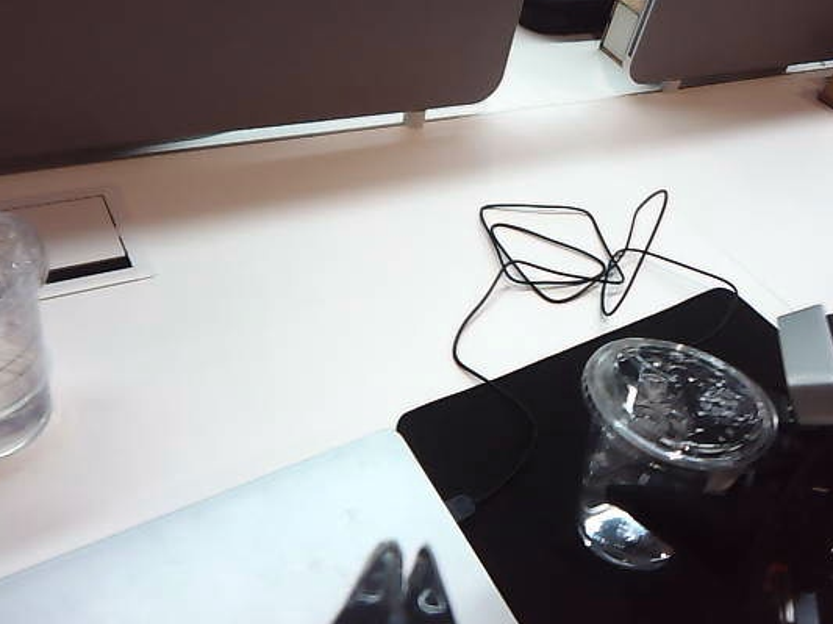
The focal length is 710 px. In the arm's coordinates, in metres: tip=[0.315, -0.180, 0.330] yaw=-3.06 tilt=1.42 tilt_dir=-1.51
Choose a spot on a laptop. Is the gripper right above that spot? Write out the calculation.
Laptop: pixel (199, 570)
Where the gripper would land: below the image
Gap right in the image: about -0.091 m
Gap up in the image: about 0.148 m
Image right, in the arm's axes = (cos(yaw), sin(yaw)) = (cos(-3.06), sin(-3.06)) = (-0.997, -0.082)
Image up, in the arm's axes = (-sin(yaw), cos(yaw)) = (0.082, -0.997)
Move = gap right * image right + gap up * image up = -0.091 * (-0.997, -0.082) + 0.148 * (0.082, -0.997) = (0.103, -0.140) m
Target = tip + move = (0.315, -0.180) + (0.103, -0.140) = (0.418, -0.320) m
Distance to move = sqrt(0.103^2 + (-0.140)^2) = 0.174 m
Lined up (within 0.02 m)? 0.174 >= 0.02, so no
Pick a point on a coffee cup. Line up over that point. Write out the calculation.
Coffee cup: pixel (674, 429)
Where the gripper would land: below the image
Gap right in the image: about 0.135 m
Gap up in the image: about 0.187 m
Image right, in the arm's axes = (cos(yaw), sin(yaw)) = (cos(-3.06), sin(-3.06)) = (-0.997, -0.082)
Image up, in the arm's axes = (-sin(yaw), cos(yaw)) = (0.082, -0.997)
Move = gap right * image right + gap up * image up = 0.135 * (-0.997, -0.082) + 0.187 * (0.082, -0.997) = (-0.119, -0.198) m
Target = tip + move = (0.315, -0.180) + (-0.119, -0.198) = (0.196, -0.378) m
Distance to move = sqrt((-0.119)^2 + (-0.198)^2) = 0.231 m
Lined up before moving (within 0.02 m)? 0.231 >= 0.02, so no
